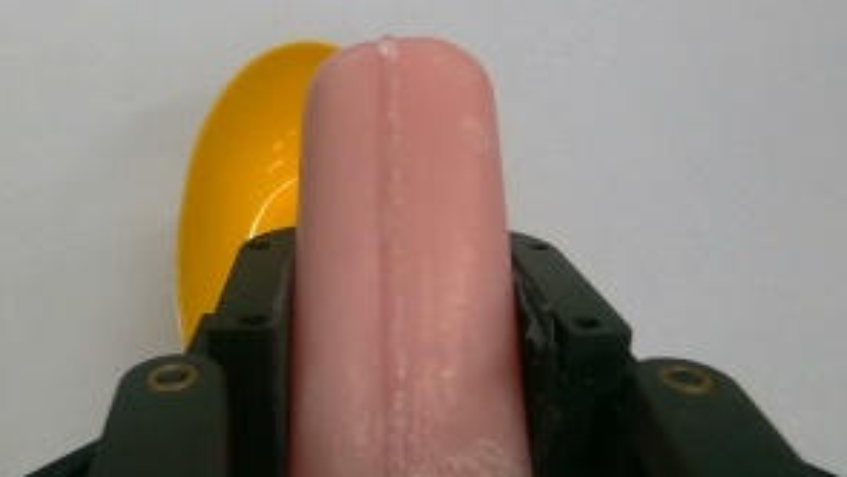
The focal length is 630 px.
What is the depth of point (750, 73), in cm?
25.3
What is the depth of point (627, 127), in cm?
24.1
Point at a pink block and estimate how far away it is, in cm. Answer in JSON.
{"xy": [409, 461], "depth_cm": 7.9}
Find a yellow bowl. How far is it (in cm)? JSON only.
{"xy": [239, 185], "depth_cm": 18.0}
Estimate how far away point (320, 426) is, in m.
0.083
